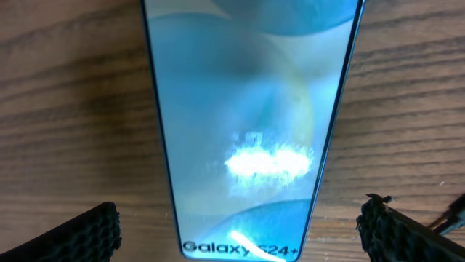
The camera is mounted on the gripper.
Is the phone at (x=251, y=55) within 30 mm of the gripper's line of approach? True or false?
False
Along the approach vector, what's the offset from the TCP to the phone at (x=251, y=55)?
About 1.8 cm
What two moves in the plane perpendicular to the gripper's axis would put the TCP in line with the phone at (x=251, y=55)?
0.7 cm to the right; 5.9 cm up
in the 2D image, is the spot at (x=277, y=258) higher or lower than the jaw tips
Lower
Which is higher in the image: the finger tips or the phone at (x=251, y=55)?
The phone at (x=251, y=55)
